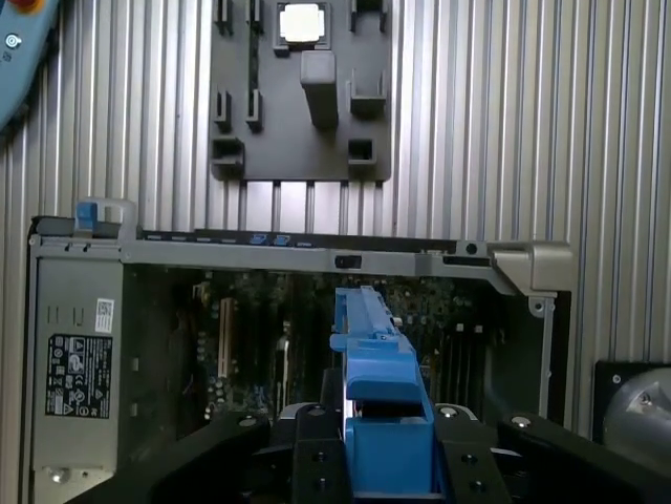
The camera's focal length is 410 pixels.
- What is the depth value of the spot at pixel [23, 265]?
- approximately 48 centimeters
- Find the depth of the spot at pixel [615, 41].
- approximately 47 centimeters
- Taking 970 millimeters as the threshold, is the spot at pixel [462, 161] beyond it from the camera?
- no
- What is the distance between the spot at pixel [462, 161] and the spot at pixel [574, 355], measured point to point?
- approximately 26 centimeters
